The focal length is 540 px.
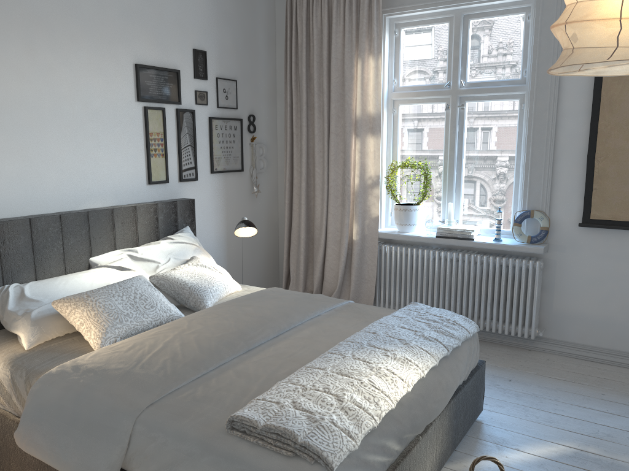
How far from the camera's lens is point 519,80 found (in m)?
3.70

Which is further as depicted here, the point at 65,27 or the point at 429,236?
the point at 429,236

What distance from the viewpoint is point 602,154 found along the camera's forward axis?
3381 mm

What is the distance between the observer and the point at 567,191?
11.7 feet

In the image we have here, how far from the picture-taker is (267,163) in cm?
463

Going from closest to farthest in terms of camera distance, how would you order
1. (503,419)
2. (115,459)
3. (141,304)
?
(115,459), (141,304), (503,419)

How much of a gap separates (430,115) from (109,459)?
3.25 metres

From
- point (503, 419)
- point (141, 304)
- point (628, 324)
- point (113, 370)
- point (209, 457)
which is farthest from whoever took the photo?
point (628, 324)

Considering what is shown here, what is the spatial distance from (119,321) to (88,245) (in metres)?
0.83

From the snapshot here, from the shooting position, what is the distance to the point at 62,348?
2408 millimetres

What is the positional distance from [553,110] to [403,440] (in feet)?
8.37

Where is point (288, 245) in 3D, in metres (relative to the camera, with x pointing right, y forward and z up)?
(-0.22, 4.49, 0.00)

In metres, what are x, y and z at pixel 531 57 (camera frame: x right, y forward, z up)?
(1.42, 3.56, 1.23)

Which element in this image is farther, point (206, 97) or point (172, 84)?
point (206, 97)

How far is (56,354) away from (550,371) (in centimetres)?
283

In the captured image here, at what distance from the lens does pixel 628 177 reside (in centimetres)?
333

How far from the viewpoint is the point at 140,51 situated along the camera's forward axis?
3.46 m

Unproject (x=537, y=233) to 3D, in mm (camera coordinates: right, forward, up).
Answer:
(1507, 3687, 78)

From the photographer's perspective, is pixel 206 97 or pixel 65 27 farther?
pixel 206 97

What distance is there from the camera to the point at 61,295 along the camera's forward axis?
269 centimetres

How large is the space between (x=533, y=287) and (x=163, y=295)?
8.05 feet

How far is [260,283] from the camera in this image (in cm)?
475

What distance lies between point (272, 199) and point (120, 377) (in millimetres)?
2904
